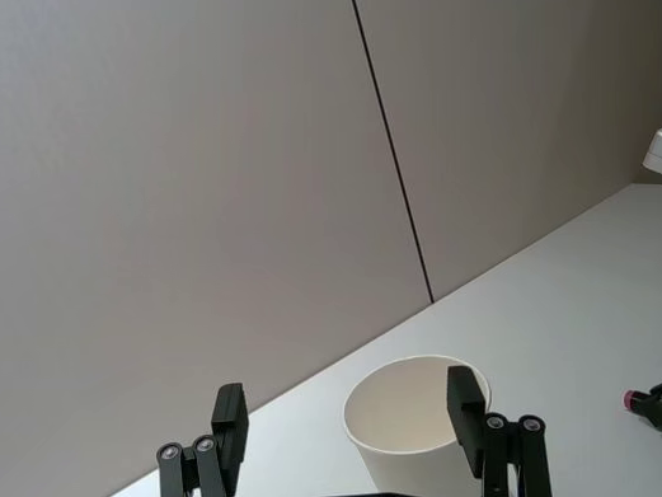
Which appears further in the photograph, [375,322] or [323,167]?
[375,322]

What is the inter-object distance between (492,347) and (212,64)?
382 millimetres

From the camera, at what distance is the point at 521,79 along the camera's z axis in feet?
2.020

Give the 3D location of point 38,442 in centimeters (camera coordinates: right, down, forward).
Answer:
(-23.8, 15.8, 40.9)

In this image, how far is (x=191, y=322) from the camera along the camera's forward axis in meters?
0.463

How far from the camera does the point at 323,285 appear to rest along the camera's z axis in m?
0.531

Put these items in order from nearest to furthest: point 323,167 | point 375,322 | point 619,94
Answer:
point 323,167
point 375,322
point 619,94

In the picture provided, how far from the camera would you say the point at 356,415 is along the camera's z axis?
0.994ft

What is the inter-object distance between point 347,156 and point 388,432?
0.294 meters

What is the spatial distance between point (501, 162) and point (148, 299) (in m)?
0.452

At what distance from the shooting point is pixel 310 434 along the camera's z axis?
1.513ft

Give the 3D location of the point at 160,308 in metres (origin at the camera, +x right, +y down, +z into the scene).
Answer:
(-0.152, 0.053, 0.447)

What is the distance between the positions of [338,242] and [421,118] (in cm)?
17.1

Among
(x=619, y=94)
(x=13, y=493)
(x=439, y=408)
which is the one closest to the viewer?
(x=439, y=408)

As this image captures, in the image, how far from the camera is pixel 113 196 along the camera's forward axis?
1.363 ft

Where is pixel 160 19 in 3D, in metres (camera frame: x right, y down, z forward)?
(-0.146, -0.195, 0.416)

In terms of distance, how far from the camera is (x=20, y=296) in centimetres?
39.0

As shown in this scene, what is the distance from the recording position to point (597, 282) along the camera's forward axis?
1.842ft

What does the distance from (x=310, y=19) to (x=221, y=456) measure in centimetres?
43.4

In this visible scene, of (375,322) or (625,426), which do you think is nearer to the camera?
(625,426)

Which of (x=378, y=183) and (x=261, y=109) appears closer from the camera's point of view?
(x=261, y=109)

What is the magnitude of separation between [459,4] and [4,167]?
48.1cm

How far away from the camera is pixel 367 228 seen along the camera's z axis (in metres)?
0.549
